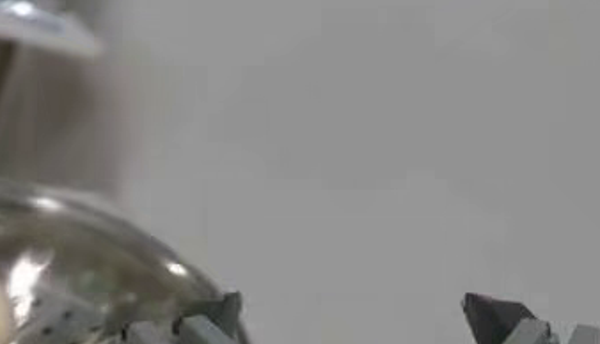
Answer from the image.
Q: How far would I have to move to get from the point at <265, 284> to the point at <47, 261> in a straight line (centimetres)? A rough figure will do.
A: 25
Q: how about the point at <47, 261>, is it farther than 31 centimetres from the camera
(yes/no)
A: yes
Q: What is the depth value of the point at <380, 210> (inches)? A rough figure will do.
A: 21
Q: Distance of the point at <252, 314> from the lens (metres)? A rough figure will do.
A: 0.64
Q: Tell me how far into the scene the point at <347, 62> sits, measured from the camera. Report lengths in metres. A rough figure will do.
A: 0.58
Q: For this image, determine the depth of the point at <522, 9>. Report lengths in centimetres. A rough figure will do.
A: 44
